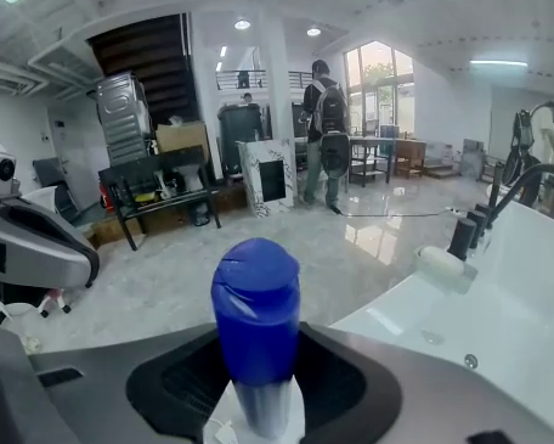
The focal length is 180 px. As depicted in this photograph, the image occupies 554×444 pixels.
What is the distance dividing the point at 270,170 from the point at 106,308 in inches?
75.92

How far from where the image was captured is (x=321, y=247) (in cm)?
143.7

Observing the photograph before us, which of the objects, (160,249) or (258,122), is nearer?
(160,249)

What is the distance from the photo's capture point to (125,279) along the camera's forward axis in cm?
125.3

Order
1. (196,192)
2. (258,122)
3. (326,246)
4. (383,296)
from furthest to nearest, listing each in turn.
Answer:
(258,122) → (196,192) → (326,246) → (383,296)

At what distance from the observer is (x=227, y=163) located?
8.254 ft

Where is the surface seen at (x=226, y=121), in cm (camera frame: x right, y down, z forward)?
(-66.1, -136.0, 226.2)

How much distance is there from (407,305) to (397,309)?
0.064 feet

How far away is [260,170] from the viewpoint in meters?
1.90

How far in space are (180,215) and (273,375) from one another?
8.204 ft

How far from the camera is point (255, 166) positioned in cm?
186.4

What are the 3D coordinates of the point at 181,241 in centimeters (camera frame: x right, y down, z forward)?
(-99.2, 19.5, 176.5)

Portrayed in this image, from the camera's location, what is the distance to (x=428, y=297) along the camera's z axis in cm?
24.5

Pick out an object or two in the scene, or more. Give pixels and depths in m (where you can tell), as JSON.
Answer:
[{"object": "blue bottle", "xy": [258, 313], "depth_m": 0.061}, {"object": "dark faucet", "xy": [495, 214]}]

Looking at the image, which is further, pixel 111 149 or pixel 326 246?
pixel 111 149

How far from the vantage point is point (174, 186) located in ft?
7.54

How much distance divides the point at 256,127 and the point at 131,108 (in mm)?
1653

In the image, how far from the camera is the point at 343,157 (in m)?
1.84
